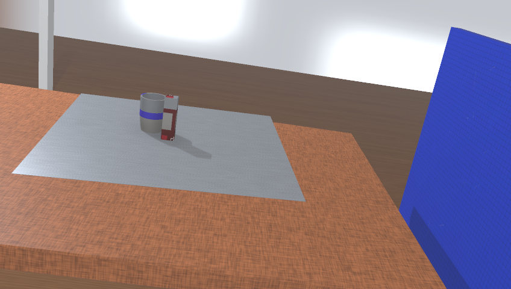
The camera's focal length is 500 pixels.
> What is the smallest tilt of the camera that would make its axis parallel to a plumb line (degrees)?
70 degrees
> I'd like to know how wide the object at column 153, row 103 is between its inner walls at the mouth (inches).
1.6 inches
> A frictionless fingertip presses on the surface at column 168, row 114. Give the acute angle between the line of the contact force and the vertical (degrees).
90 degrees
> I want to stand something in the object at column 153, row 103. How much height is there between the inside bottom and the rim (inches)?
2.3 inches
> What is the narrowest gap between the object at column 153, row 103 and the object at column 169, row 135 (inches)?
0.4 inches
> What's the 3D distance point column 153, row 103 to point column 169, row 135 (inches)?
2.4 inches
